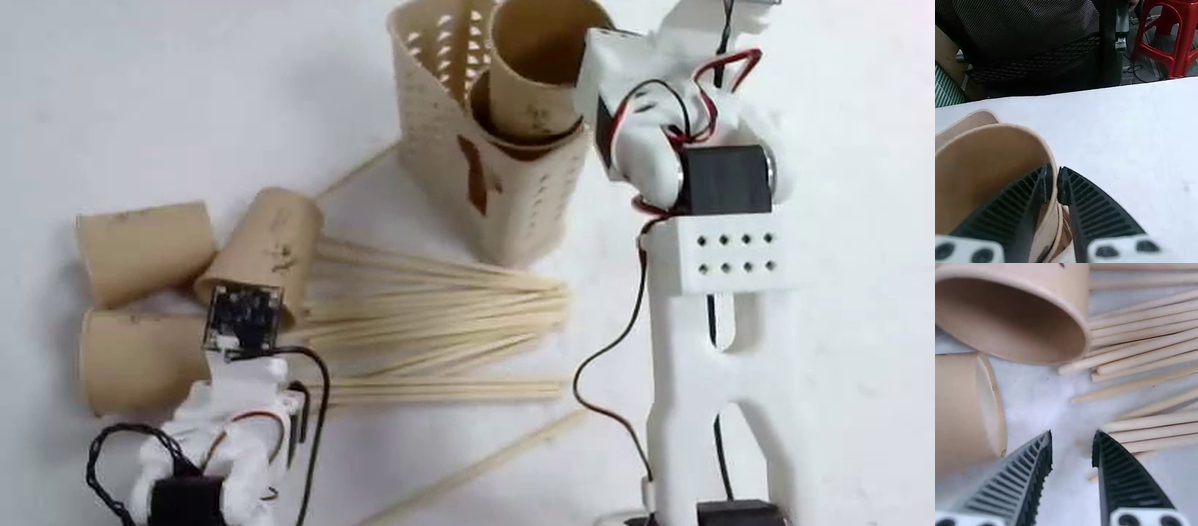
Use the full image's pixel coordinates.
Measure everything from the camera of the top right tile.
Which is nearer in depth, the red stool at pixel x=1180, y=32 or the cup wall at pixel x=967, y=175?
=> the cup wall
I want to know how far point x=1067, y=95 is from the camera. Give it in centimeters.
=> 43.2 cm
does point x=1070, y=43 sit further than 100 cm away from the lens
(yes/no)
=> no
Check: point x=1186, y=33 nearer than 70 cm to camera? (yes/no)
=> no
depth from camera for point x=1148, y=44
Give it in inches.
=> 55.0 in
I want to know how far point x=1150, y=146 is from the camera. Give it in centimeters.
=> 35.3 cm
